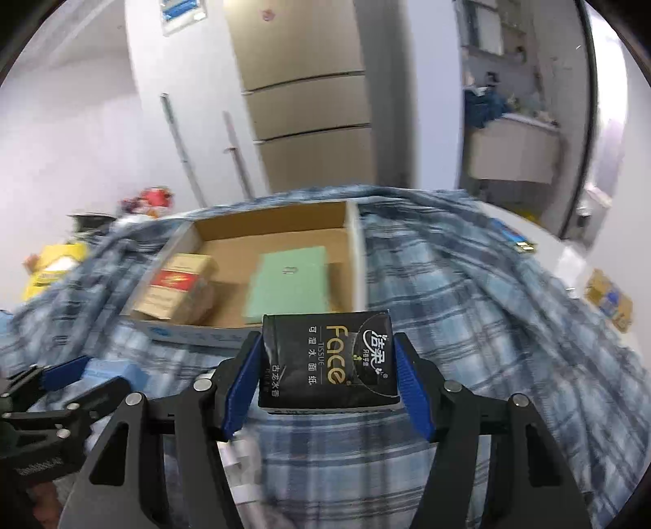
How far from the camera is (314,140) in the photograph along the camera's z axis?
1.007 metres

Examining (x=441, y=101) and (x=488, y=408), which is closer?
(x=488, y=408)

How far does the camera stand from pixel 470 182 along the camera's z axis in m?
1.568

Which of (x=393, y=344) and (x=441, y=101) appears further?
(x=441, y=101)

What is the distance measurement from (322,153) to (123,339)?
41.68 inches

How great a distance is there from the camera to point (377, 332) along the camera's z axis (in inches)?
4.47

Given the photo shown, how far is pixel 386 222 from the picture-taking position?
1.080ft

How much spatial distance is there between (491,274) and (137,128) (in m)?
3.502

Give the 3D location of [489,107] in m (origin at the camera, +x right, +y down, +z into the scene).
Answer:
(0.816, -0.815, 0.834)

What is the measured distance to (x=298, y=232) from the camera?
33.5 cm

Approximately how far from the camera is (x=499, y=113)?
0.833 metres

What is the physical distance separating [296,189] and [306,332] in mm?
1154

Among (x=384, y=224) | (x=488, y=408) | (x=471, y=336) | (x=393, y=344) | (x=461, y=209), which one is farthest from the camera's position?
(x=384, y=224)

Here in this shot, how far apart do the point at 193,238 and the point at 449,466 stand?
0.385m

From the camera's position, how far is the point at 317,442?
0.477ft

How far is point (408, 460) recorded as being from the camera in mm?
126

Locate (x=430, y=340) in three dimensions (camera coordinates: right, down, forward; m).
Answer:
(0.090, 0.058, 0.194)

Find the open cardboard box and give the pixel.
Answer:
[353, 240]
